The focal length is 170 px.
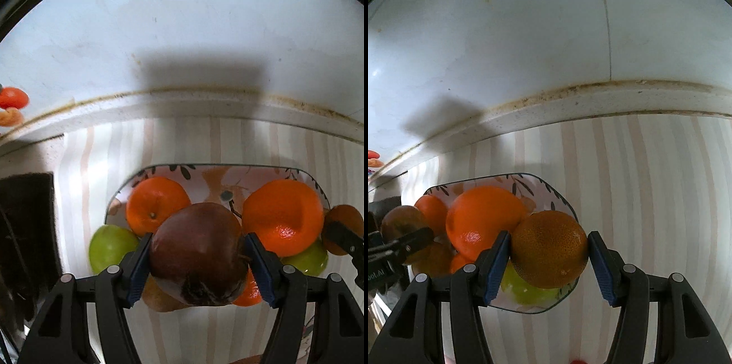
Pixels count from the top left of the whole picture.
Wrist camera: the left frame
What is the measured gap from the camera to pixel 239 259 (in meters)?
0.083

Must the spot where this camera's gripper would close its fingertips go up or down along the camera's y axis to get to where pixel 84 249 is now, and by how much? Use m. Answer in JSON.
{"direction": "down", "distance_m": 0.049}

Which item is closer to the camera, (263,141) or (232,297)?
(232,297)

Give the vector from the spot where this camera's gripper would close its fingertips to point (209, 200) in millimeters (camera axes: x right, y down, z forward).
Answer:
(17, -21, 59)

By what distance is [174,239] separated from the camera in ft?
0.267

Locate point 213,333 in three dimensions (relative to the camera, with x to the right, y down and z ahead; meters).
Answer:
(0.040, 0.226, 0.178)

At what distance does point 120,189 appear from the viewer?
0.176 metres

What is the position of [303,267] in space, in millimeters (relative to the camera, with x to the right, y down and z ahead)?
(125, 90, 130)

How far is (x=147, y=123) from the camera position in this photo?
0.662 ft

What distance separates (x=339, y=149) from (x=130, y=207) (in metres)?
0.318

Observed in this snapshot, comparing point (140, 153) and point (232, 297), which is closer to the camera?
point (232, 297)

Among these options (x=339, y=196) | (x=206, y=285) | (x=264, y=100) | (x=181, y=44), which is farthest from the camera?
(x=339, y=196)

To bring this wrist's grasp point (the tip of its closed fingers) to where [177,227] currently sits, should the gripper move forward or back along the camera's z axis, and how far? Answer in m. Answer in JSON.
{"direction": "back", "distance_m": 0.043}

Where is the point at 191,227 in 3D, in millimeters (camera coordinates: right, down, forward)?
(4, 22, 83)

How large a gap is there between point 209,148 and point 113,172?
11.9 cm

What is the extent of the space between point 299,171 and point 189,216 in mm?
156

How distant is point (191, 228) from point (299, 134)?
8.46 inches

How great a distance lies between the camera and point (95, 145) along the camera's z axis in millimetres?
204

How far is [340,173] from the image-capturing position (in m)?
0.187

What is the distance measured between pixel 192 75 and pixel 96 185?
0.168m

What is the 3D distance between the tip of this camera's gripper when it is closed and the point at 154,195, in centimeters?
4.9

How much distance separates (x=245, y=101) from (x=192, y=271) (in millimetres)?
167

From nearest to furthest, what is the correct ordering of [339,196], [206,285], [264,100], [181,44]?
[206,285] → [181,44] → [264,100] → [339,196]

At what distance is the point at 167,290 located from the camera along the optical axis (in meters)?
0.084

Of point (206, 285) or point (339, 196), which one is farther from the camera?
point (339, 196)

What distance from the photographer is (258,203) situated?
0.134 m

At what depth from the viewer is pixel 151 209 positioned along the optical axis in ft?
0.461
